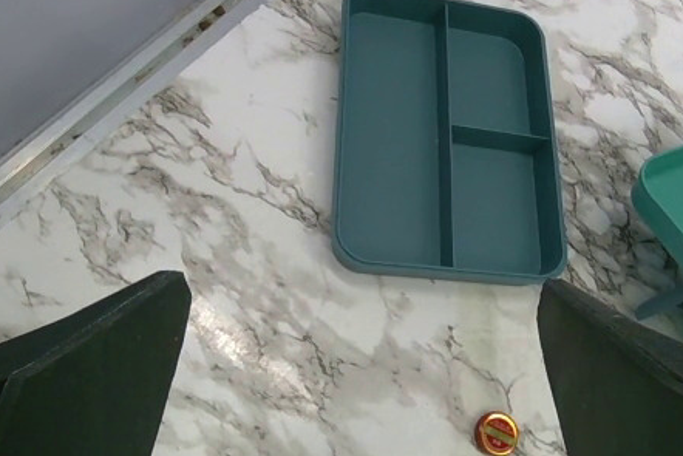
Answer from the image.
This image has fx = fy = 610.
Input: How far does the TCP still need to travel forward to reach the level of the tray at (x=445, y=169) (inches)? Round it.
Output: 8 in
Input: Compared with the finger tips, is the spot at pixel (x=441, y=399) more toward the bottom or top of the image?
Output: bottom
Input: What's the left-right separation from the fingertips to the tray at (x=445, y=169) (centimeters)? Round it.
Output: 5 cm right
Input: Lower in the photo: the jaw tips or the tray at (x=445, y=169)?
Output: the jaw tips
